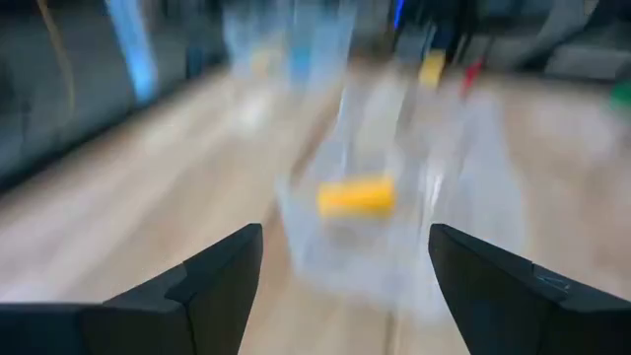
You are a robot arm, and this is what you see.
Input: Distance, please: fingertips to the yellow block.
[A] 27.4 centimeters
[B] 91.5 centimeters
[C] 50.1 centimeters
[D] 15.0 centimeters
Output: [D] 15.0 centimeters
